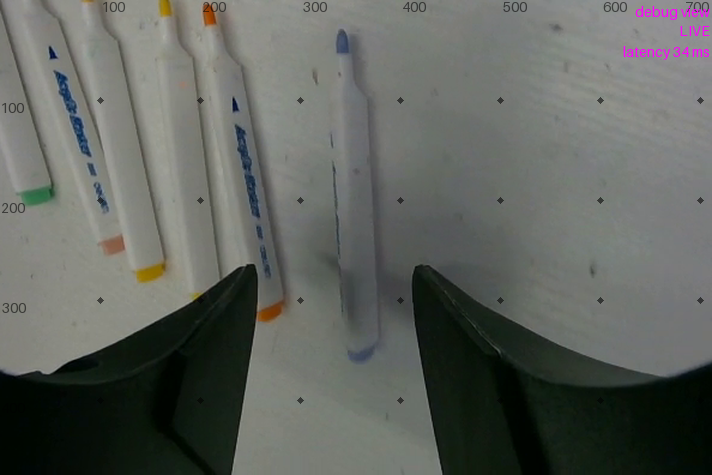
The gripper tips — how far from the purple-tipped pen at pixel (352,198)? About 20 mm.
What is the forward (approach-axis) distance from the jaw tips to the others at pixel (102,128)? About 47 mm.
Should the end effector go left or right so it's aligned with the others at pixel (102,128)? Left.
